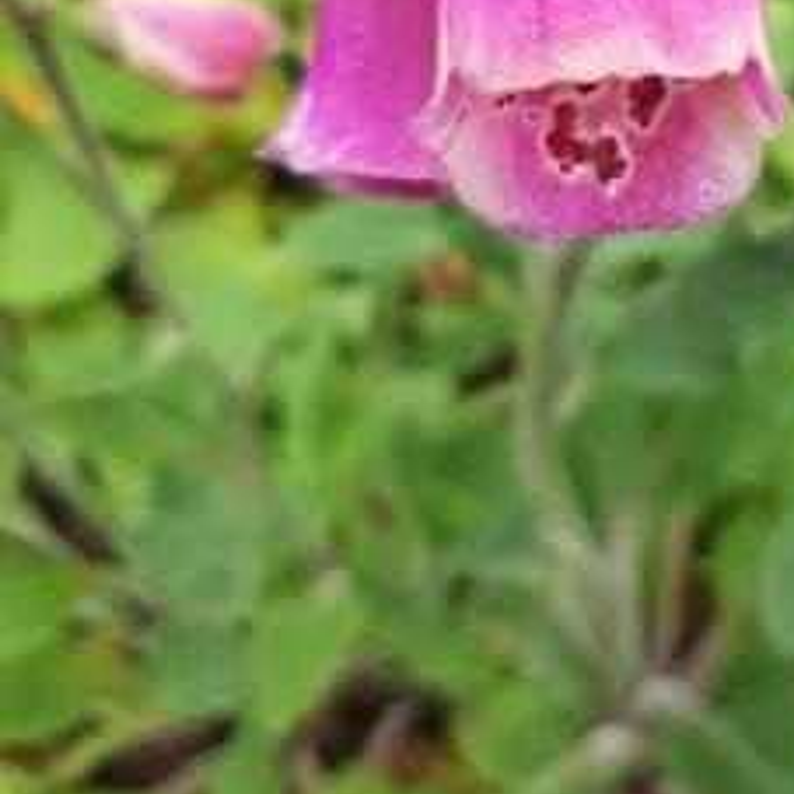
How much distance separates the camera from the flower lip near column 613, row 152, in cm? From the viewpoint of this photo, the flower lip near column 613, row 152 is 23.9cm away.
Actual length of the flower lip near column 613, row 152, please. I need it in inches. Judging from the image, the flower lip near column 613, row 152 is about 1.0in long.
